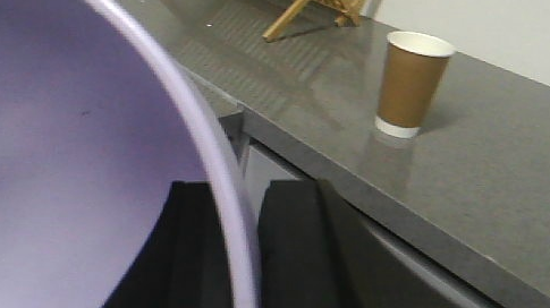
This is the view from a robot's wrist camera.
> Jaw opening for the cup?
7.0 cm.
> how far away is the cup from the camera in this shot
72.0 cm.
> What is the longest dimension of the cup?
14.6 cm.
